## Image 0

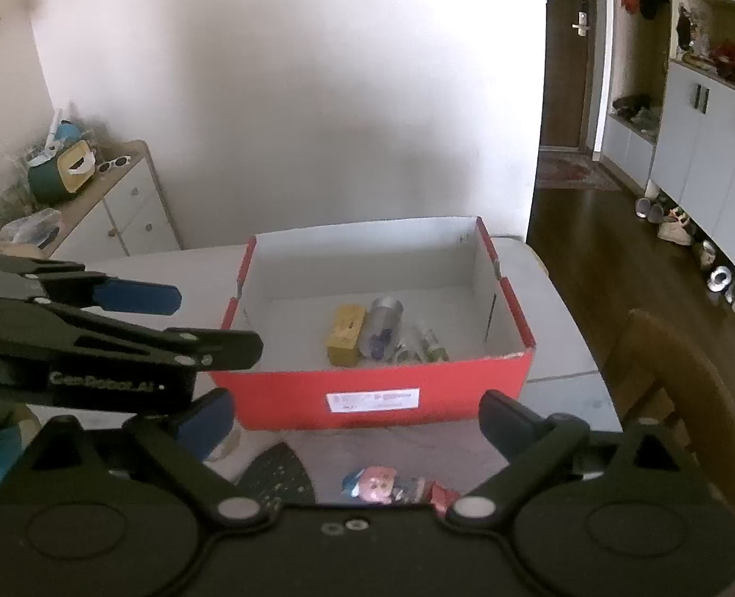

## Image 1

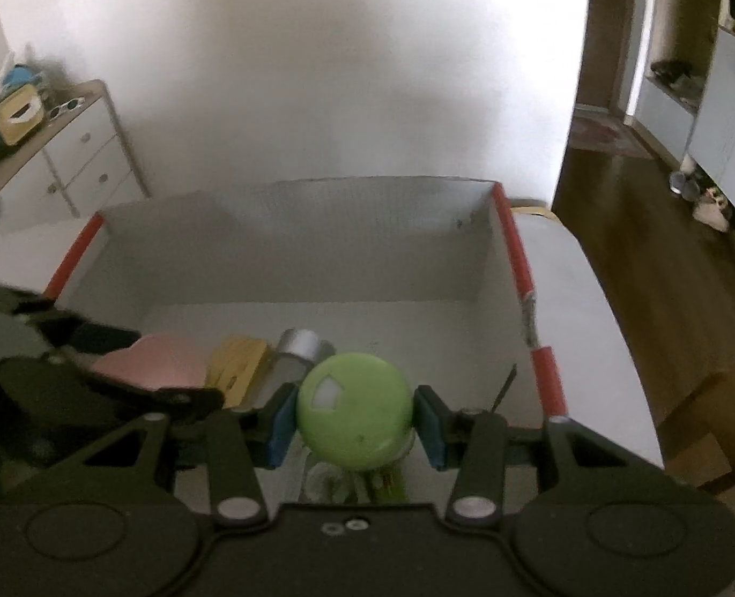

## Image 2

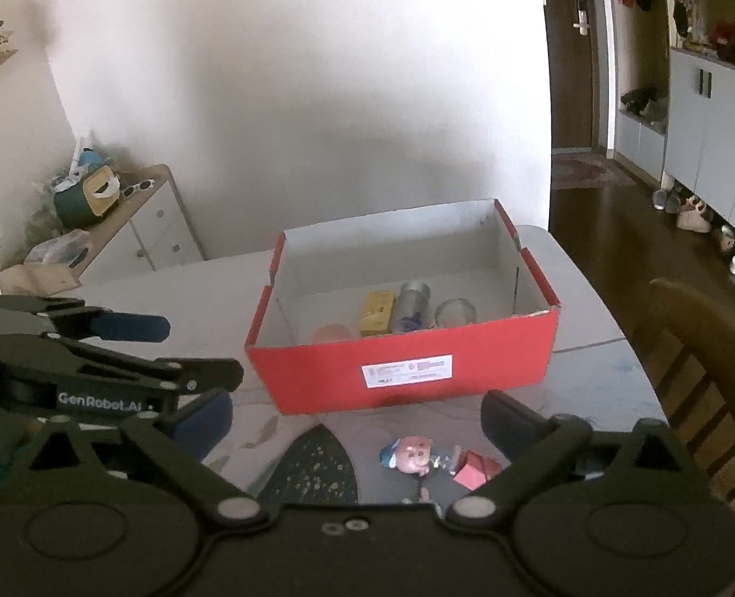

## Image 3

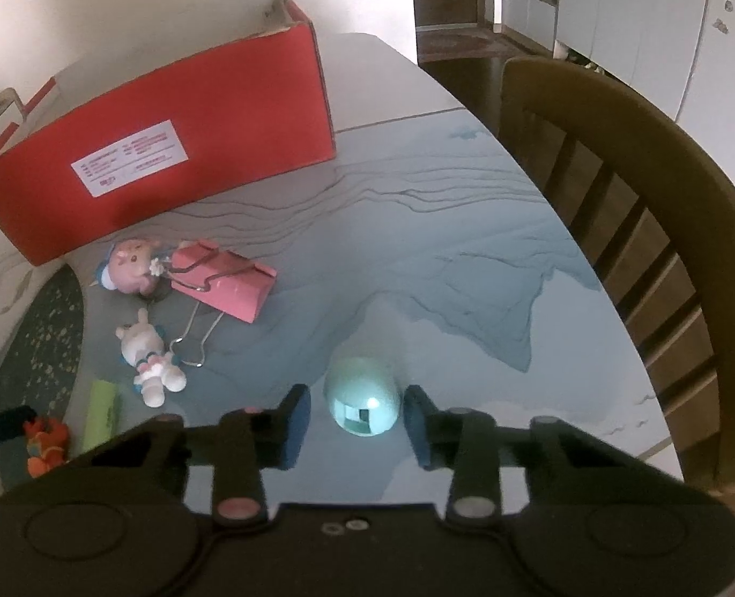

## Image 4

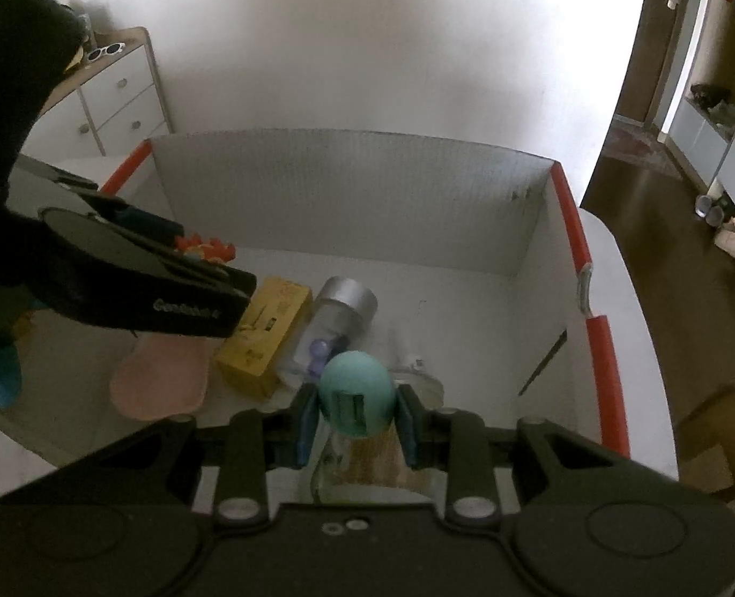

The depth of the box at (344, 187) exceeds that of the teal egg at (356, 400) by 131 mm.
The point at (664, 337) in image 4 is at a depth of 1165 mm.
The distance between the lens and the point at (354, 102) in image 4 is 991 mm.
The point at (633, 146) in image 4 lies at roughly 1967 mm from the camera.
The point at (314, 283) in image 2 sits 554 mm from the camera.
